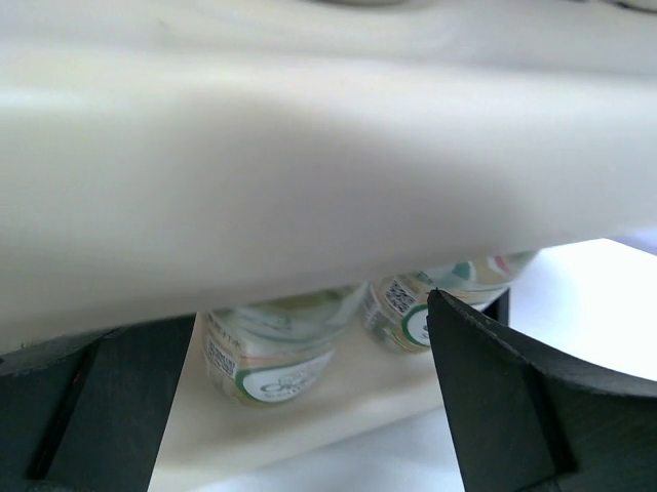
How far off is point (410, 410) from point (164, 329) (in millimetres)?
180

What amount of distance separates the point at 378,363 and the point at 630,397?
7.89 inches

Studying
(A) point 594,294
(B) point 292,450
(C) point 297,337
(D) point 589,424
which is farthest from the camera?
(A) point 594,294

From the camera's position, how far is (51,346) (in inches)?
3.43

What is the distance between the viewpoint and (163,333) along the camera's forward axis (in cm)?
12.1

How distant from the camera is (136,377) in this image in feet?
0.34

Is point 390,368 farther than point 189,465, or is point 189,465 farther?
point 390,368

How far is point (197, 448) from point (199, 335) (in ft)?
0.19

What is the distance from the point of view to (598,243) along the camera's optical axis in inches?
16.42

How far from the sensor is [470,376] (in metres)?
0.10

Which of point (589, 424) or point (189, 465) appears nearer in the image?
point (589, 424)

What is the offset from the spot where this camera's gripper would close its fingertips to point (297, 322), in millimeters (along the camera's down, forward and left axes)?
(8, -7, 5)

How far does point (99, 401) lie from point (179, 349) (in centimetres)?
4.6

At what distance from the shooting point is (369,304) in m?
0.24

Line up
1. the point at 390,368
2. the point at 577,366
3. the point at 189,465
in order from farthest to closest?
1. the point at 390,368
2. the point at 189,465
3. the point at 577,366

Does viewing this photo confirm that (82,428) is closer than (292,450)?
Yes

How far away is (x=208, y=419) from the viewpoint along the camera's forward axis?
0.669 ft

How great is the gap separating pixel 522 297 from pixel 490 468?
0.28 meters

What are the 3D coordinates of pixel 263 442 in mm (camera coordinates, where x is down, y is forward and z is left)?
(100, 207, 33)

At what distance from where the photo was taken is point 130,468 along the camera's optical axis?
10.2 cm

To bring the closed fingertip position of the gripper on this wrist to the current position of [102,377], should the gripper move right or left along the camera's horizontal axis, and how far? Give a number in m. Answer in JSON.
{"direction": "left", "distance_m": 0.044}

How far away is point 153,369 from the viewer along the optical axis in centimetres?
11.4

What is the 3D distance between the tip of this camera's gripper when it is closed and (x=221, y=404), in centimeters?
10.1

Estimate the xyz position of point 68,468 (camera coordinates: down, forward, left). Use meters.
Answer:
(0.044, 0.078, 0.051)

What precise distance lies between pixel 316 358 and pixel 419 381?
0.10m

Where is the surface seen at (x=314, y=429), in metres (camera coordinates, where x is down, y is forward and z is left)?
(0.100, 0.219, 0.007)

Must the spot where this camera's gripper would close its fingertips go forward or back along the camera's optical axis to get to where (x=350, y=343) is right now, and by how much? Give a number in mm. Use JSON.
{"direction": "forward", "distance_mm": 96}
